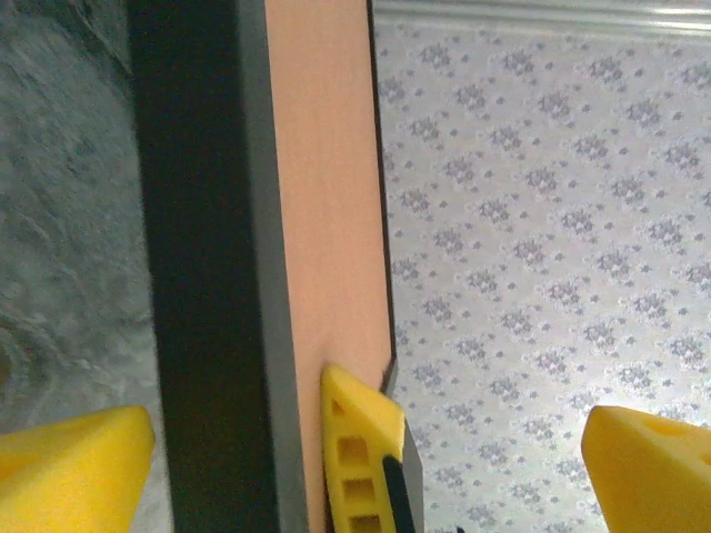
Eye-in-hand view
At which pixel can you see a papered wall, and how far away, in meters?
[534, 222], 0.691 metres
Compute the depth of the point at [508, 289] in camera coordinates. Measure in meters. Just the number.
0.707
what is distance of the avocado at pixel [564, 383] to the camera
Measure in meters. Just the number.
Not found.
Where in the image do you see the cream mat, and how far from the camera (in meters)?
Not in this picture.
